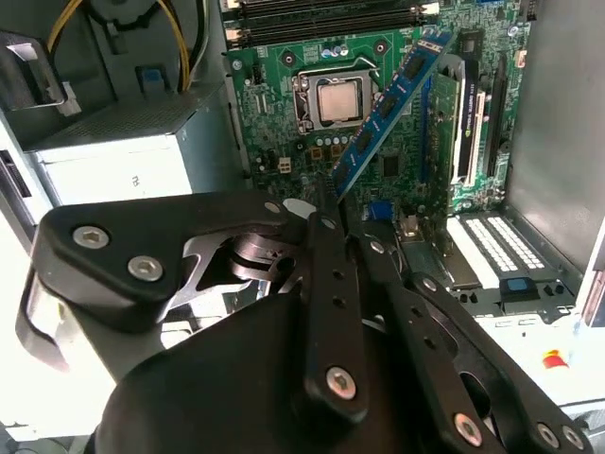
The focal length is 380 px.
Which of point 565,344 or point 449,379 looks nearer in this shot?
point 449,379

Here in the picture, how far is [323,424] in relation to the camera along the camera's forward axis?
0.061 meters

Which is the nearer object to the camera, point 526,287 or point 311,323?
point 311,323

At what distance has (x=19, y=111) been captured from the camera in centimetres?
19.6

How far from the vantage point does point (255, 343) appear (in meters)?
0.075

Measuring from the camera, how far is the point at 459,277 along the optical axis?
294 mm

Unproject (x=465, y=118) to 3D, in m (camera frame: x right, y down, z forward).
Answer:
(0.115, -0.074, 0.261)

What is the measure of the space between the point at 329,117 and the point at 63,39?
0.207m

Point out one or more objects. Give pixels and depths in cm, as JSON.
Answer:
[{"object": "expansion card", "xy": [463, 124], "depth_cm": 26.3}, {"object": "motherboard", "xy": [285, 105], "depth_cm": 32.5}, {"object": "processor socket", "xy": [337, 99], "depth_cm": 31.7}, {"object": "stick", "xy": [392, 95], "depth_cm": 16.0}]

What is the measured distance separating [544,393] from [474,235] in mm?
275

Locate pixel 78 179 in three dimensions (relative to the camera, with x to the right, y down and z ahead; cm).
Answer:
(-12.4, -2.5, 20.7)

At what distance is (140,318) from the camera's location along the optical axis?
2.82 inches

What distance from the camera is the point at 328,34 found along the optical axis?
294mm

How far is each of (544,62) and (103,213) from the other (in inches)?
13.05

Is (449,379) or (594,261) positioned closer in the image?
(449,379)

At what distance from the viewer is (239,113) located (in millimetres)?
331

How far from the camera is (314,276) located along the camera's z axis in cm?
9.2

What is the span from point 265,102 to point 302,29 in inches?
2.60
